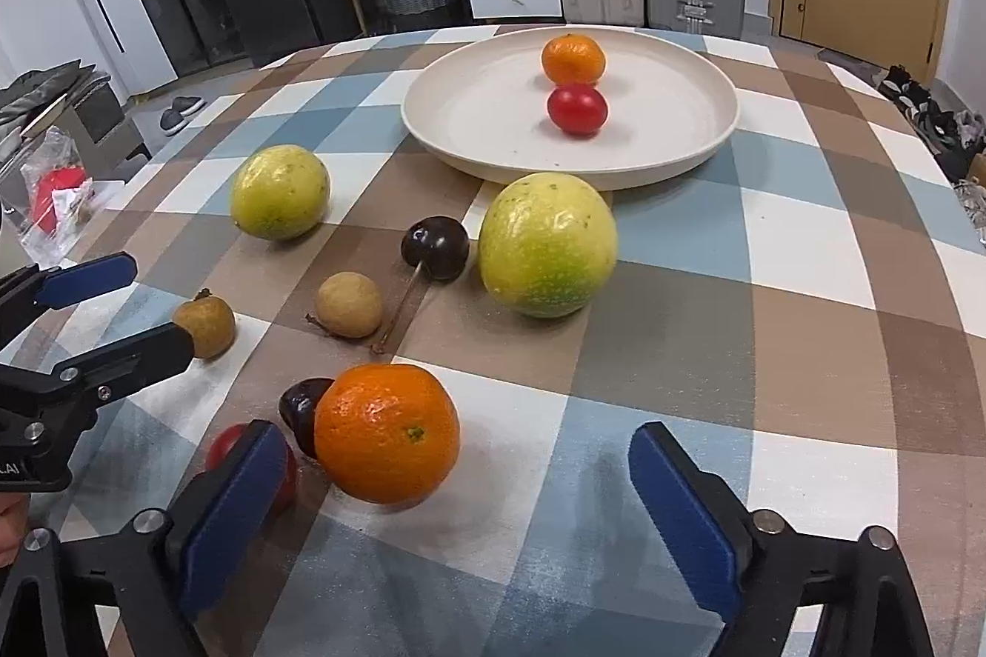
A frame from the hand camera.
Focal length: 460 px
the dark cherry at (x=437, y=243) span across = 26 millimetres
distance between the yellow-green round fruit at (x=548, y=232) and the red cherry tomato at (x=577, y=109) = 119 millimetres
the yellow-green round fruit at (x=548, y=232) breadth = 45 millimetres
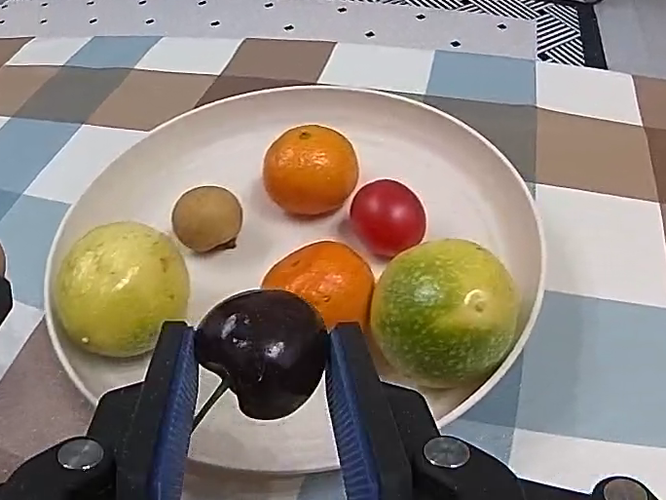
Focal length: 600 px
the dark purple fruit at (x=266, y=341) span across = 23 millimetres
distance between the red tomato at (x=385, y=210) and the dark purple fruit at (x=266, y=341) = 128 millimetres
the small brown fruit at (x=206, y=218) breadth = 29 millimetres
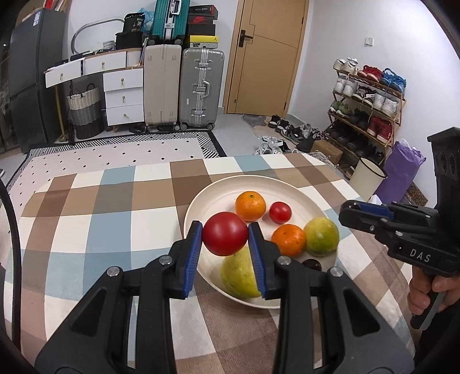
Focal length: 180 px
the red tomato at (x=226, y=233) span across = 31 millimetres
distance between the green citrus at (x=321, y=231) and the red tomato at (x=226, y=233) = 131 millimetres
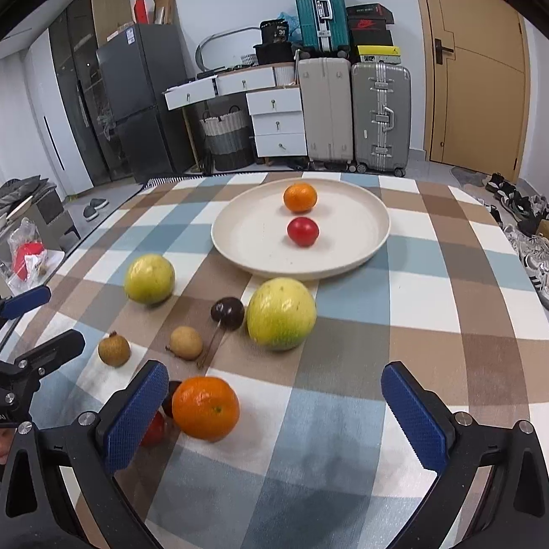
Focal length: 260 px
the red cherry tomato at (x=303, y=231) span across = 32 millimetres
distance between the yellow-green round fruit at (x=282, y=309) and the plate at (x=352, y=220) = 183 millimetres
